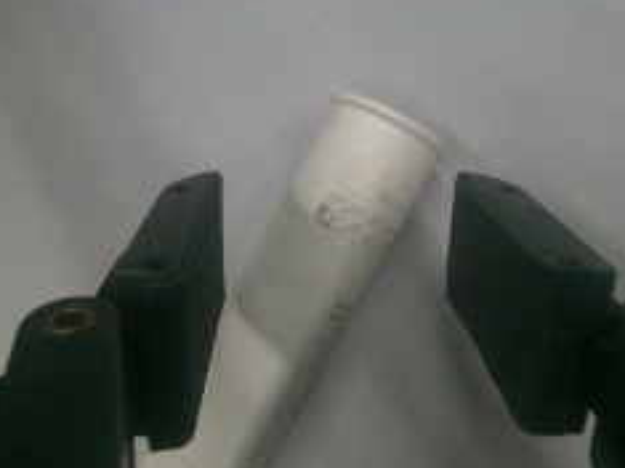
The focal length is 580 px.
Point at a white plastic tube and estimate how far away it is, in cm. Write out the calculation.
Pixel: (373, 158)
Edge pixels: (236, 288), (333, 338)
Size in the image = √((333 − 236)² + (338 − 288)²) = 109 px
True size ≈ 2.1 cm
Distance from the camera = focal length × true size / size in the image = 580 × 2.1 / 109 = 11.2 cm
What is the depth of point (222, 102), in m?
0.150
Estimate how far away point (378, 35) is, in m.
0.140
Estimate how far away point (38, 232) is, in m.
0.159
